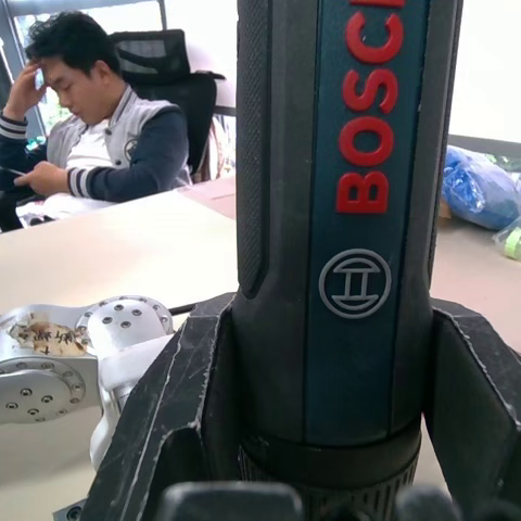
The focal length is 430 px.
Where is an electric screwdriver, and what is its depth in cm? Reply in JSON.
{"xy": [344, 80], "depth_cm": 5.9}
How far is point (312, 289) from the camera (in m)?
0.07
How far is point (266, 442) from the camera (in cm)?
7.7
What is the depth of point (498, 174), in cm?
53.4
